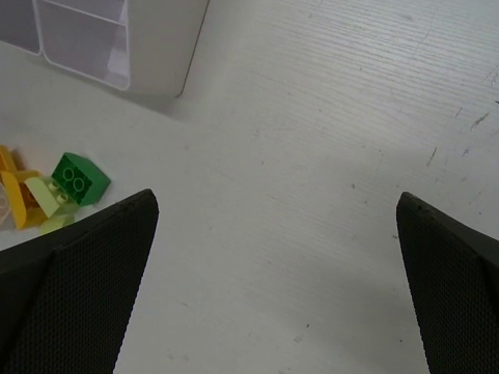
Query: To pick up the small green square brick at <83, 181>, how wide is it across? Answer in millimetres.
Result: 54 mm.
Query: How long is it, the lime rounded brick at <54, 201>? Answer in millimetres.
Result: 49 mm.
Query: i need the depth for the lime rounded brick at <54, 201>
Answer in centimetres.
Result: 39.6 cm.
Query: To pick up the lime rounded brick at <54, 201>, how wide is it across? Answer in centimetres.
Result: 2.5 cm.
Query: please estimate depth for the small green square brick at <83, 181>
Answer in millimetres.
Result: 394 mm.
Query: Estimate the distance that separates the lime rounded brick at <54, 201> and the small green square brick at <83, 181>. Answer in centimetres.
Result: 3.6 cm.
